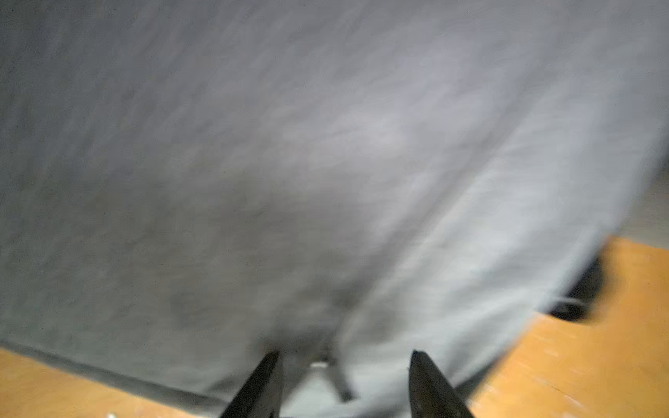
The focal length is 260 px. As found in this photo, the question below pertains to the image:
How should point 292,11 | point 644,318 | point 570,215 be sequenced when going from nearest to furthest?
point 292,11, point 570,215, point 644,318

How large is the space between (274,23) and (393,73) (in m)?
0.036

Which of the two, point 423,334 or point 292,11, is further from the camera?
point 423,334

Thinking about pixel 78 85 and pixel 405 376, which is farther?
pixel 405 376

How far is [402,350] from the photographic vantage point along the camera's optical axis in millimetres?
115

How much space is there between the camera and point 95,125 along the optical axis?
0.077 m

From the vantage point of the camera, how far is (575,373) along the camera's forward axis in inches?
8.42

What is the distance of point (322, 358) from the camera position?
4.29 inches

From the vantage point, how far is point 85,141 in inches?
3.06

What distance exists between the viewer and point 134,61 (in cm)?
7.4

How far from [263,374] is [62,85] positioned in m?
0.098

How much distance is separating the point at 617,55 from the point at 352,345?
13.6cm

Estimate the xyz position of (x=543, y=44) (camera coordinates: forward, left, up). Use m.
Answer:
(0.081, -0.064, 0.047)

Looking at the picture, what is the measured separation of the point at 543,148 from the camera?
3.50 inches

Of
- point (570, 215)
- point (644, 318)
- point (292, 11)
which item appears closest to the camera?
point (292, 11)

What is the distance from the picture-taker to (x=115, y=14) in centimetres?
7.0

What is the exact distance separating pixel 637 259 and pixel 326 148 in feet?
1.036

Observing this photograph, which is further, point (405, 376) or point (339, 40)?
point (405, 376)

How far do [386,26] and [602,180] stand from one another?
10.0cm

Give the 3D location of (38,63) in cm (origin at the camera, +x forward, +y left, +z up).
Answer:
(7.1, 8.0, 3.7)

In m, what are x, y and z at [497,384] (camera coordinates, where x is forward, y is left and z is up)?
(0.186, -0.118, -0.119)

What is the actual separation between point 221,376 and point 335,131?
0.331 ft

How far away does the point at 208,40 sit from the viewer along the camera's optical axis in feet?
0.242
